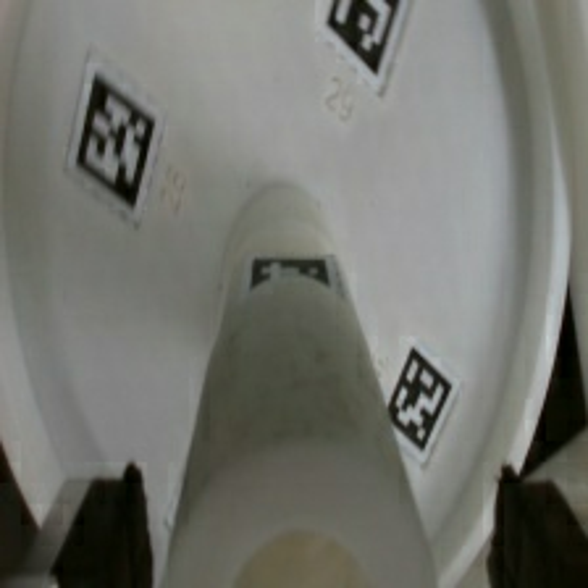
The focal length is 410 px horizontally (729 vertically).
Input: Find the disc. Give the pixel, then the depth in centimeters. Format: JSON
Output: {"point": [185, 290], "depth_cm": 15.2}
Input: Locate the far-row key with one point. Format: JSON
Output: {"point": null}
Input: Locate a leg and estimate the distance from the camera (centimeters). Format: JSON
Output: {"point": [311, 421], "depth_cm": 6.2}
